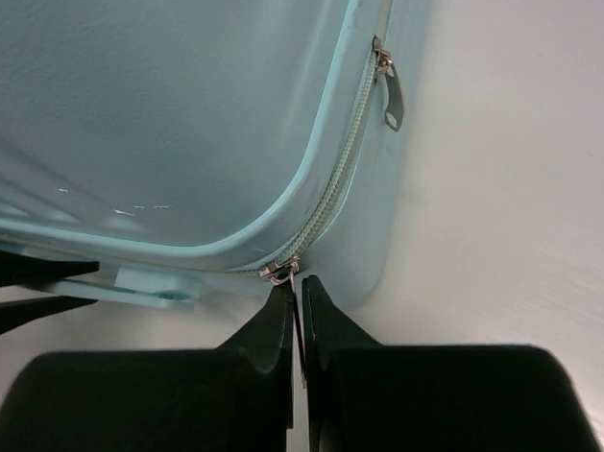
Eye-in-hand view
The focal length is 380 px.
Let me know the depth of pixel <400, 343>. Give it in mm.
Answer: 218 mm
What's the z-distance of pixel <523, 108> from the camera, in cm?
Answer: 24.3 cm
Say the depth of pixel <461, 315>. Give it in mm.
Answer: 211 mm
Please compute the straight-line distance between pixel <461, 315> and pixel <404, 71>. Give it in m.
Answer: 0.172 m
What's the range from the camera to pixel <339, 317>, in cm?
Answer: 9.9 cm
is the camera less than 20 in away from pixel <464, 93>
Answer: yes
